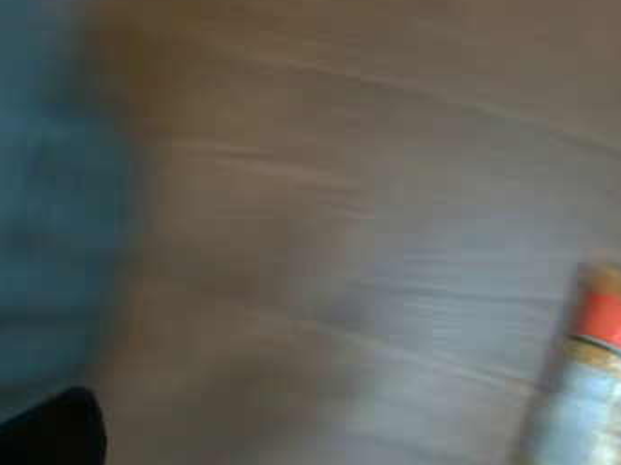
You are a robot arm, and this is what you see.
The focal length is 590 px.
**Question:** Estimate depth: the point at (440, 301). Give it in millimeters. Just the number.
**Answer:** 469

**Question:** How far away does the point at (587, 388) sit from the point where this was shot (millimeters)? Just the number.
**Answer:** 415

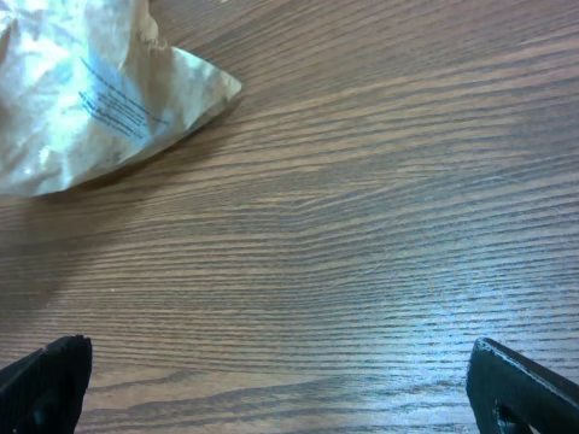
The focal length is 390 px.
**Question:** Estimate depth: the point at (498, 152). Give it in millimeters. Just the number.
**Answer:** 186

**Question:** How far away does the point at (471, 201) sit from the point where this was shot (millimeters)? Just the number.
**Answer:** 181

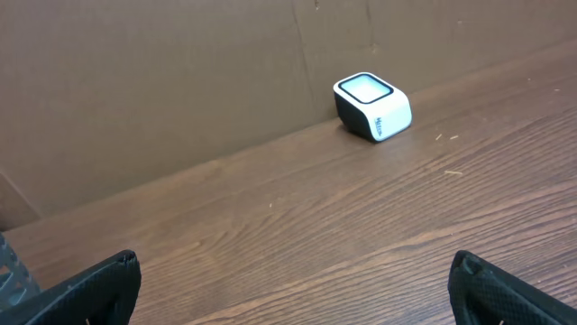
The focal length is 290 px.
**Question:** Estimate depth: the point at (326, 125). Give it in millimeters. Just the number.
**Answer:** 624

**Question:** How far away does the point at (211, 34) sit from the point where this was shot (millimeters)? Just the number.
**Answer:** 541

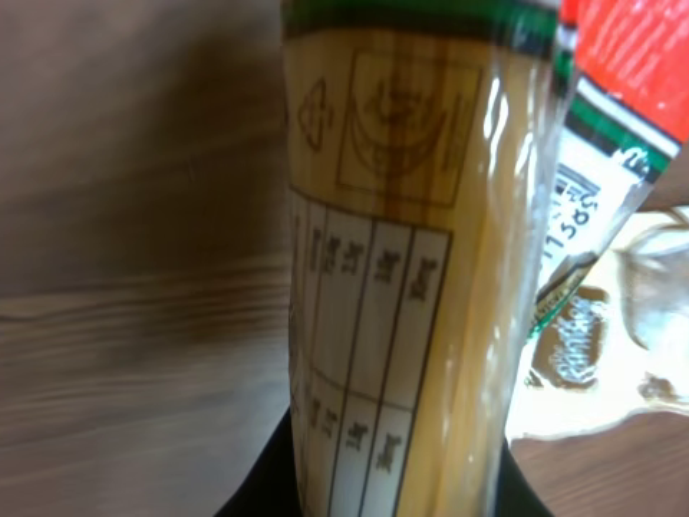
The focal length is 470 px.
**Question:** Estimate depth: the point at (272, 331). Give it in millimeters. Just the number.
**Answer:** 260

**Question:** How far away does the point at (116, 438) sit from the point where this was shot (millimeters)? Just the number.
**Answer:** 261

